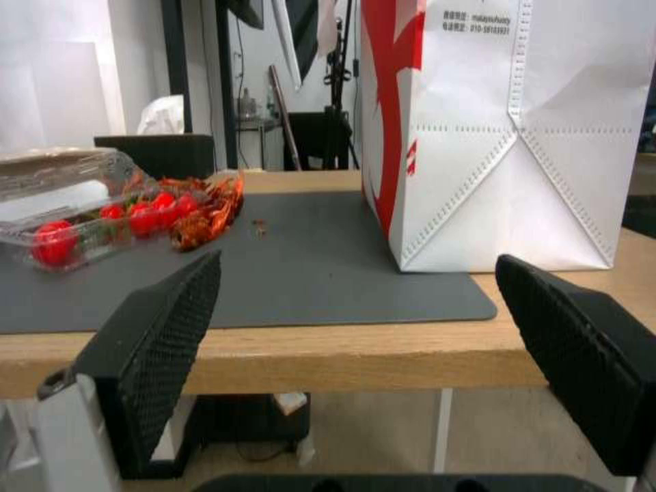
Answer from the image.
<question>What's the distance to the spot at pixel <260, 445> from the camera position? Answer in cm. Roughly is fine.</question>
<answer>It's roughly 123 centimeters from the lens.</answer>
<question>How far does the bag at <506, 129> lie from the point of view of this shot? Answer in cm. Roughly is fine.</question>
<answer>That's 27 centimeters.</answer>
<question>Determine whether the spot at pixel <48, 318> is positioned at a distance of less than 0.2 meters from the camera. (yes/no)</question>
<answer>No.</answer>
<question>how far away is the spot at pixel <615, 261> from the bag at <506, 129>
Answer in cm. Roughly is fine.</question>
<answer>Just about 15 centimeters.</answer>
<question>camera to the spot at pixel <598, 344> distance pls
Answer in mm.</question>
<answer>Estimated at 77 millimeters.</answer>
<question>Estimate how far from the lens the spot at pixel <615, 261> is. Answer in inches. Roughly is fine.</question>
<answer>Roughly 12 inches from the viewpoint.</answer>
